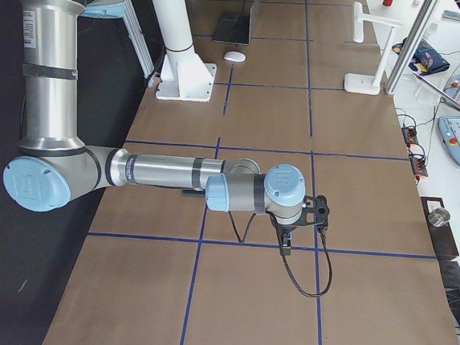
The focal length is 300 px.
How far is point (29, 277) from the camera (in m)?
0.908
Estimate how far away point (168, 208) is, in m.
1.095
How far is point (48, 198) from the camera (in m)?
0.572
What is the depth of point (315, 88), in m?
1.465
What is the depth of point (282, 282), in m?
0.950
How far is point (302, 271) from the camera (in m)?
0.967
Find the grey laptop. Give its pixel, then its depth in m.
(234, 29), 1.747 m
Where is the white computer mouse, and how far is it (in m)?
(234, 56), 1.577 m
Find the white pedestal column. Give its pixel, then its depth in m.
(185, 75), 1.378 m
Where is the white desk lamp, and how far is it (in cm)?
(356, 83), 145.6 cm
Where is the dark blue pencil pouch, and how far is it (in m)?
(426, 59), 1.720 m
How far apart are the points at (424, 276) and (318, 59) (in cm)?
113.2
